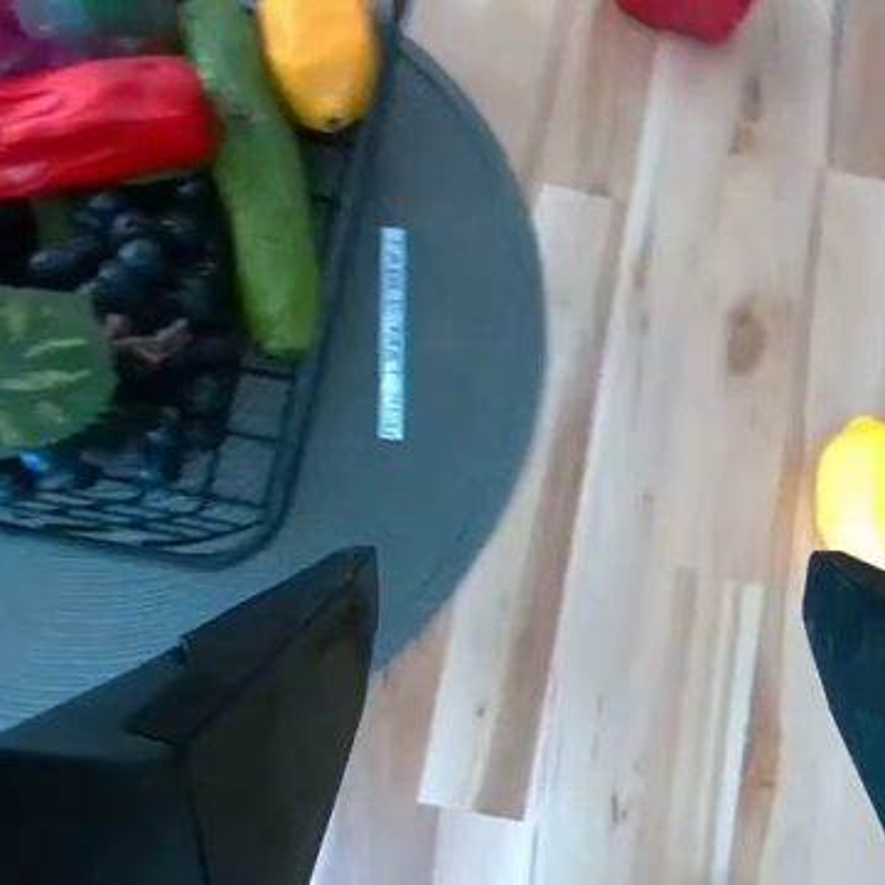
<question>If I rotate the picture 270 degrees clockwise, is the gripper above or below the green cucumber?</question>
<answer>above</answer>
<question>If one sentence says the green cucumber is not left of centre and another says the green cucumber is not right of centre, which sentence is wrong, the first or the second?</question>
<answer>the first</answer>
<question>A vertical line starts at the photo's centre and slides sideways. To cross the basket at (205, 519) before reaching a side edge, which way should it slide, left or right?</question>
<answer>left</answer>
